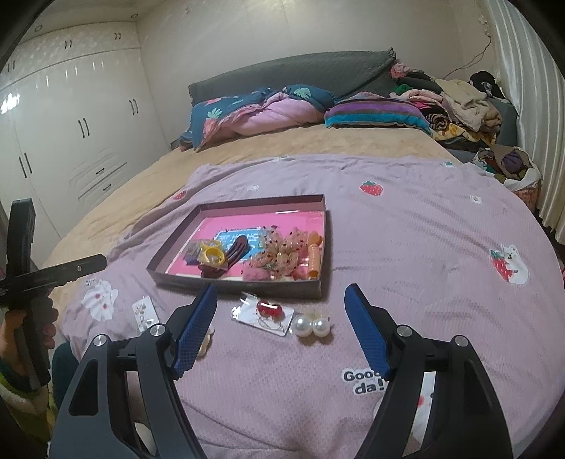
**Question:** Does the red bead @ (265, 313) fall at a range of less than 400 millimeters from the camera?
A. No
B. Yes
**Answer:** B.

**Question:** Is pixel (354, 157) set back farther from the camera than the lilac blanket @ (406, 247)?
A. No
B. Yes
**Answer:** B.

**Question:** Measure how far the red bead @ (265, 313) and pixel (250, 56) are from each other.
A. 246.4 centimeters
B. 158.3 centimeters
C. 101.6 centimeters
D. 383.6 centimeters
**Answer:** A.

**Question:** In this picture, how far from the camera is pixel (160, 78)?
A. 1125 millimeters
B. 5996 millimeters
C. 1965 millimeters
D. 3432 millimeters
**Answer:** C.

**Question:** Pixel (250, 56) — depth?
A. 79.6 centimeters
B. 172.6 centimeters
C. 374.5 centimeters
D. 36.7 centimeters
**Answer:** B.

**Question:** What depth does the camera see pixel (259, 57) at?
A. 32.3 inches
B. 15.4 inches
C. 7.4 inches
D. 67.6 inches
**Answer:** D.

